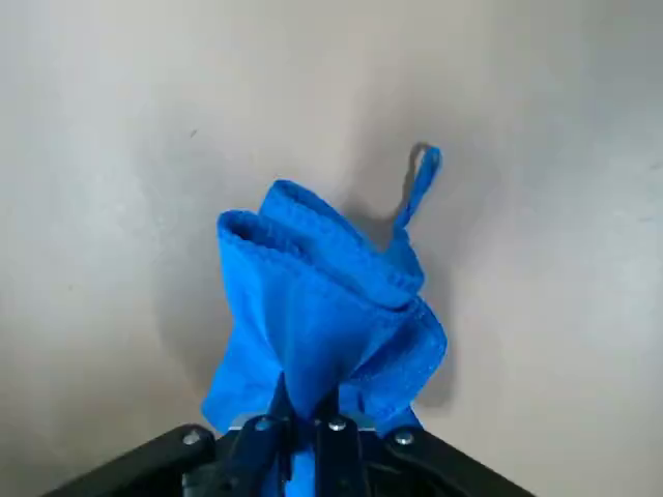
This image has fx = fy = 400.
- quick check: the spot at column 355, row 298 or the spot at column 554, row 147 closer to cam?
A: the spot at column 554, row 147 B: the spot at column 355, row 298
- B
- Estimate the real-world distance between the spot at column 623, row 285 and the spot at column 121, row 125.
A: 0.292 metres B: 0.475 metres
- A
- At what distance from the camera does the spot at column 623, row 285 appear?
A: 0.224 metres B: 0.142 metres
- A
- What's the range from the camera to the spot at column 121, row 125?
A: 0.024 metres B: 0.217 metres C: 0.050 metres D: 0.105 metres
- B
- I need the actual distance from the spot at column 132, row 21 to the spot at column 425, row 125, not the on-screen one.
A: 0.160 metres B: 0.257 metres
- A
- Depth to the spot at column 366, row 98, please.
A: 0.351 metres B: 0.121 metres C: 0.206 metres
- C
